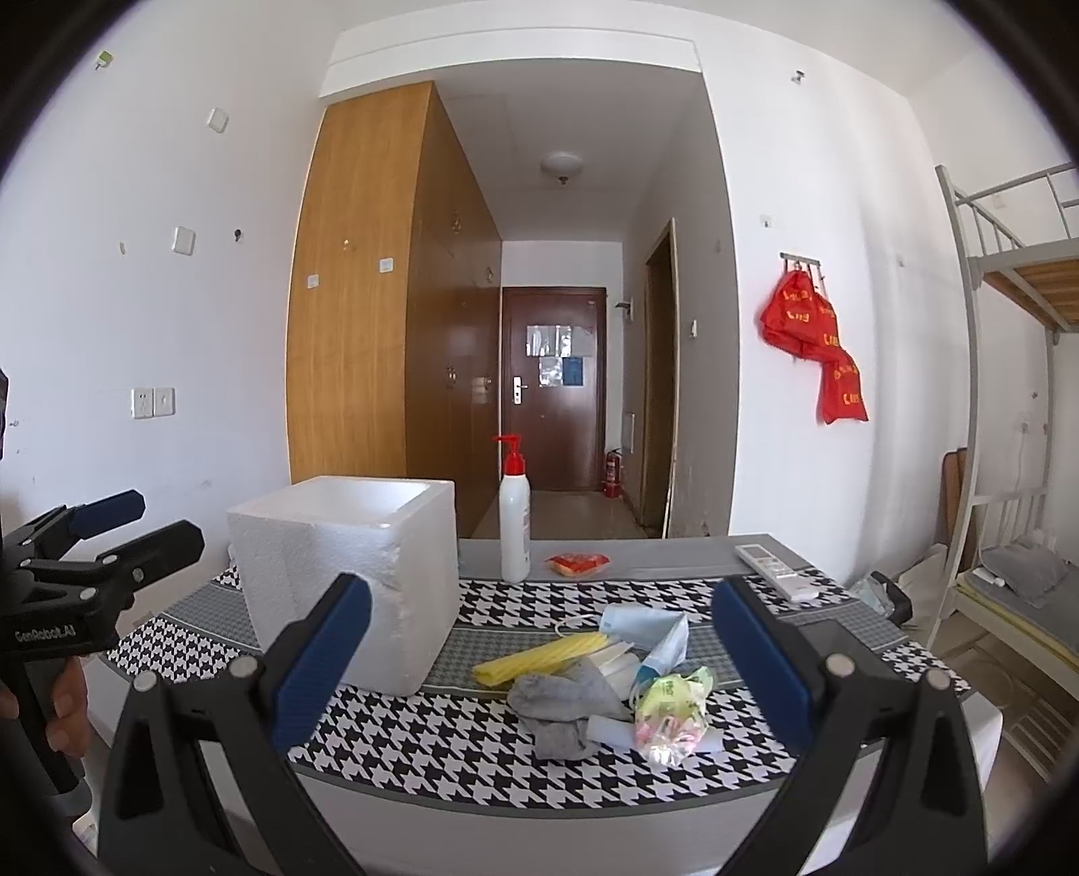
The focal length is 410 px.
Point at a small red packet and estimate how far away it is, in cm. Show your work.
Position in the image: (577, 563)
Opposite edges: (549, 565), (605, 565)
Span in pixels = 605 - 549 = 56 px
Actual span ~ 7.9 cm
Distance = focal length * actual span / span in pixels = 410 * 7.9 / 56 = 57.8 cm
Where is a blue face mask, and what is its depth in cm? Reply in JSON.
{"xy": [648, 631], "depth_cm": 37.1}
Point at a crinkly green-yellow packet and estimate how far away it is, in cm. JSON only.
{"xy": [672, 708], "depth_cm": 25.7}
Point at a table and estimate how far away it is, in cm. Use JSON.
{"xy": [471, 755], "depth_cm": 24.3}
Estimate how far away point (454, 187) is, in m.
1.936
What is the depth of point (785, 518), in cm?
143.5
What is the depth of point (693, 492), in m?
1.892
